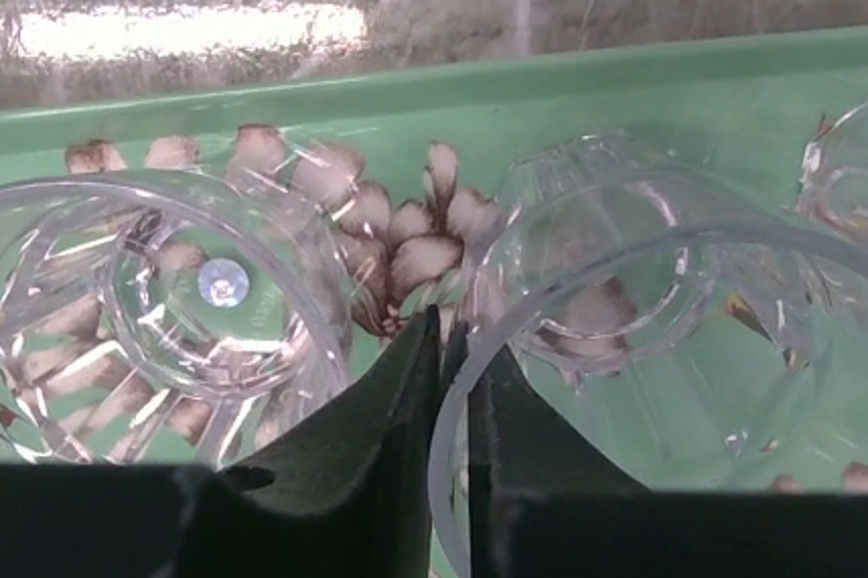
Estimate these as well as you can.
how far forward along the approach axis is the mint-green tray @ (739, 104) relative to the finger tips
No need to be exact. 87 mm.
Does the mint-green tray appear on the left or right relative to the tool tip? Right.
